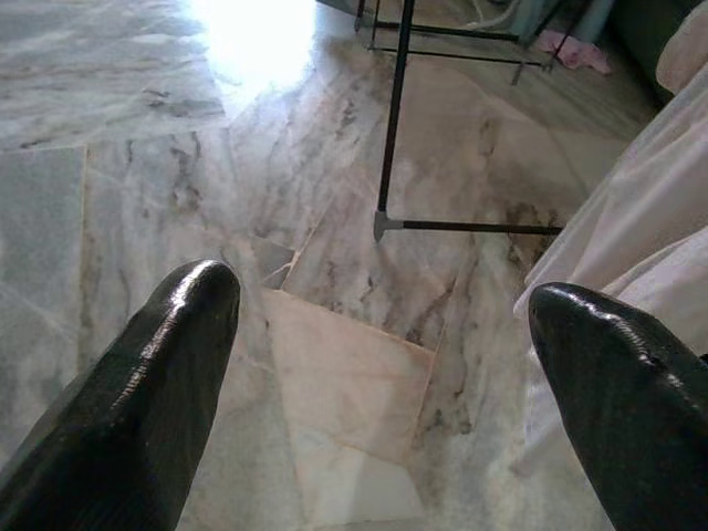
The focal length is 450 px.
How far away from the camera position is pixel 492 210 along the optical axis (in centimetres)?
97.3

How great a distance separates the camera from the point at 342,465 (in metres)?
0.66

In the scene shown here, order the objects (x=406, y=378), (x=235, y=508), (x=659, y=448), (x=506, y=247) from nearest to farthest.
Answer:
1. (x=659, y=448)
2. (x=235, y=508)
3. (x=406, y=378)
4. (x=506, y=247)

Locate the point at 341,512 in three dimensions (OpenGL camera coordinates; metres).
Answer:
(-0.022, -0.349, -0.624)

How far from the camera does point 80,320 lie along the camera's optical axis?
0.73 metres

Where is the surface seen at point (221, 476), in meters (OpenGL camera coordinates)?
(-0.192, -0.301, -0.630)

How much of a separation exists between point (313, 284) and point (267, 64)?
2.221 ft

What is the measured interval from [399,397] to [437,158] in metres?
0.57

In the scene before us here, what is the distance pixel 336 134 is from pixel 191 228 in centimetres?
40.8

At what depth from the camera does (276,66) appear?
1.16m

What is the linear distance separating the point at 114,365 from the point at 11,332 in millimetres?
833

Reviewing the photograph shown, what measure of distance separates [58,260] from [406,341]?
63.4cm

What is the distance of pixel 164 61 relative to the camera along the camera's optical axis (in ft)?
3.68

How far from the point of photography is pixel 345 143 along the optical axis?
3.394ft

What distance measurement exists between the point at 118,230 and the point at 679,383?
3.019ft

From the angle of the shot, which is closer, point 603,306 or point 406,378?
point 603,306

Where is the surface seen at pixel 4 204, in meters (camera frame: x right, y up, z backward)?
(-0.666, 0.115, -0.838)

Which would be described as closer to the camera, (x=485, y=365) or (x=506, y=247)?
(x=485, y=365)

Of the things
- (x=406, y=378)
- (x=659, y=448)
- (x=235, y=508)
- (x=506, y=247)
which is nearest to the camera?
(x=659, y=448)

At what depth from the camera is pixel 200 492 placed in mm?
615

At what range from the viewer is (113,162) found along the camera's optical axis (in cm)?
92.1

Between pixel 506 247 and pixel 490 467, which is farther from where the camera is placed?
pixel 506 247

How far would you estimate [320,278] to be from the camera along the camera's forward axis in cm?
83.0
